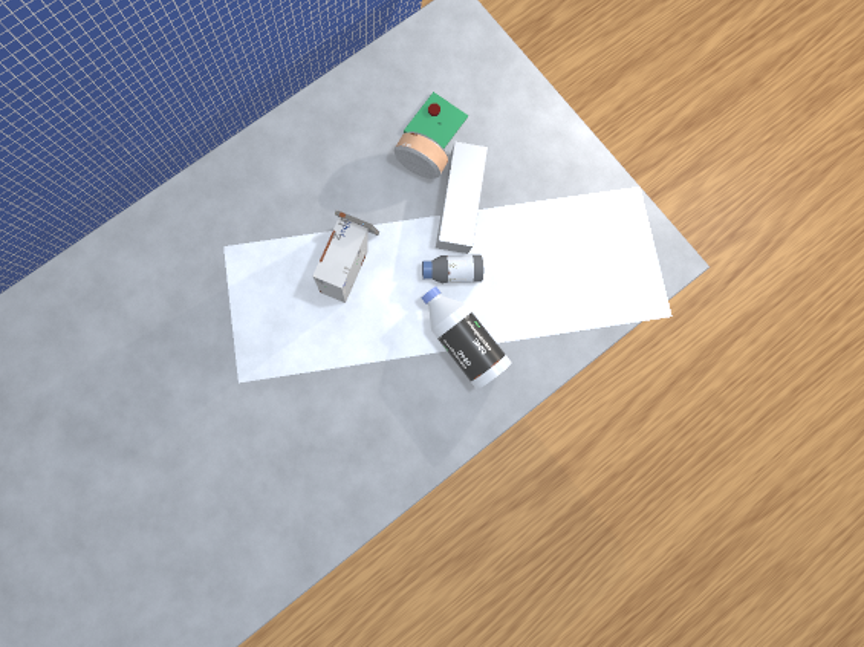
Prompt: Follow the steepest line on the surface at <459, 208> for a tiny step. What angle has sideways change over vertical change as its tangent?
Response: ~90°

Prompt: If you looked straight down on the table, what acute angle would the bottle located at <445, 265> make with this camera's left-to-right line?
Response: ~3°

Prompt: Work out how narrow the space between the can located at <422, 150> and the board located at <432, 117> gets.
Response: ~0.5in

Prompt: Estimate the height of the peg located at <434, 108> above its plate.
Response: ~0.3in

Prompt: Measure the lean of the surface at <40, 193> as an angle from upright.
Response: ~0°

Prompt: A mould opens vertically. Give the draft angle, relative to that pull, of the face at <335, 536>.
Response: ~90°

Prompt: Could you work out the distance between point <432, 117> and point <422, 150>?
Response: ~4.8in

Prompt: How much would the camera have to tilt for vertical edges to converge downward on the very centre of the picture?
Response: ~9°

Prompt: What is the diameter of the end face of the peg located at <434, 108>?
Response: ~0.8in

